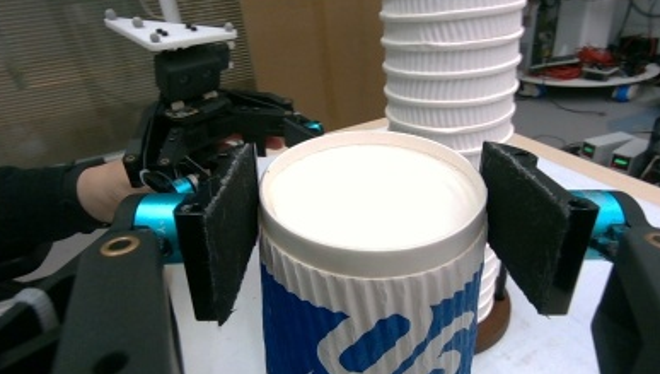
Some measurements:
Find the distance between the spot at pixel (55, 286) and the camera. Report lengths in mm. 69mm
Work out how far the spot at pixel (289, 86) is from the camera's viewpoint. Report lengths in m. 1.923m
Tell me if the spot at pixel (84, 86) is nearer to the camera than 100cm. no
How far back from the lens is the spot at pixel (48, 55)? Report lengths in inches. 78.6in
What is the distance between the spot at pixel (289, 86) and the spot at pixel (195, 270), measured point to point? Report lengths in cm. 193.3cm
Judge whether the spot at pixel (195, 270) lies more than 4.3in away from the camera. no
